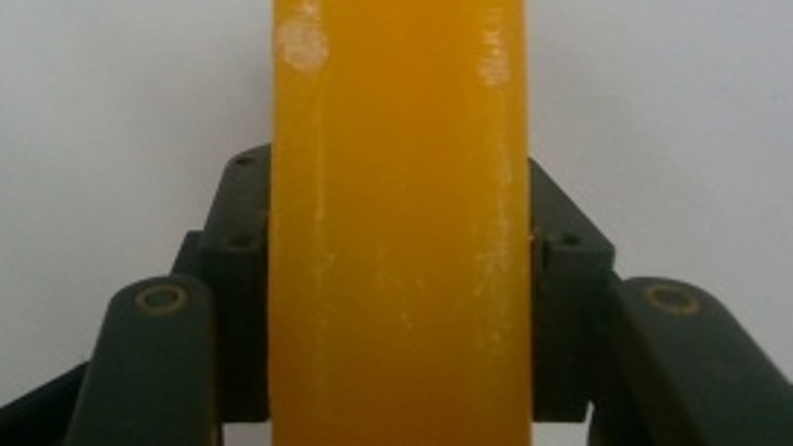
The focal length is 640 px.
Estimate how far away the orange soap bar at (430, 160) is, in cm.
7.1
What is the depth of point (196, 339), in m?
0.065
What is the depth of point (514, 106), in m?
0.070
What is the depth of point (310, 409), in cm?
6.9
